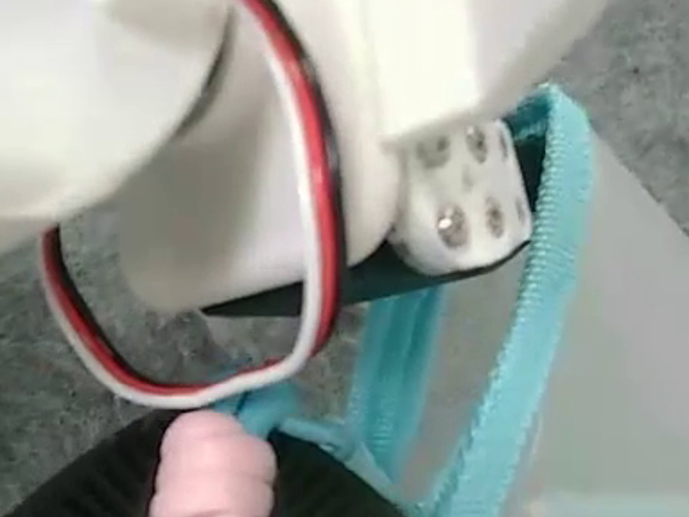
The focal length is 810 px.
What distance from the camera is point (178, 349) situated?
0.794ft

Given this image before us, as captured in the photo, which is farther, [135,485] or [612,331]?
[612,331]

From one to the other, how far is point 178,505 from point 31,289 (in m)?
0.151

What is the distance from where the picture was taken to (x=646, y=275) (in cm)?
30.2

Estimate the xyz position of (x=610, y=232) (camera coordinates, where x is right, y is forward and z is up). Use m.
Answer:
(0.094, 0.299, 0.009)

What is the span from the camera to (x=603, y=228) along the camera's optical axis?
298mm

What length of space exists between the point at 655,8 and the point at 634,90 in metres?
0.037

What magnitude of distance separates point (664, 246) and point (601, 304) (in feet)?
0.122

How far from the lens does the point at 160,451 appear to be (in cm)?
11.6

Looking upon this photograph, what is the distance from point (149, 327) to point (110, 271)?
0.069ft

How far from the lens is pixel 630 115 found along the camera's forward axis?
12.26 inches

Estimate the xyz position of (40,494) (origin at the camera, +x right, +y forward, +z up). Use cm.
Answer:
(-4.0, 10.2, -3.1)

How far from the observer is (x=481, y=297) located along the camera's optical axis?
270 mm

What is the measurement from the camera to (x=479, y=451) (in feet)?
0.383

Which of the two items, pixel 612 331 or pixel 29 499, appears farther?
pixel 612 331

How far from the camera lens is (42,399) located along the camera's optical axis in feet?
0.751

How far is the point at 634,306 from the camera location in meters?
0.297

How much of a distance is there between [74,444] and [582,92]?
21.6 cm

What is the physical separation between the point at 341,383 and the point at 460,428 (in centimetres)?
4.1

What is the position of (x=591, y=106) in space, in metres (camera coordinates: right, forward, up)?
(0.089, 0.308, 0.055)
